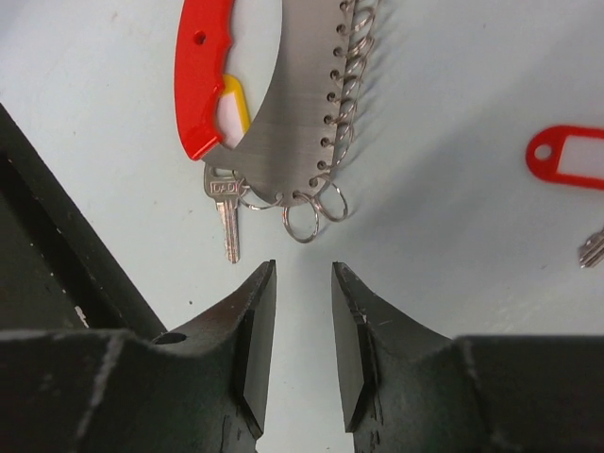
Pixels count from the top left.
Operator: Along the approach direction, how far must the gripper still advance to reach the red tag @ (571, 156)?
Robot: 2.8 cm forward.
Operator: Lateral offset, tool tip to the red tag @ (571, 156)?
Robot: 10.2 cm right or so.
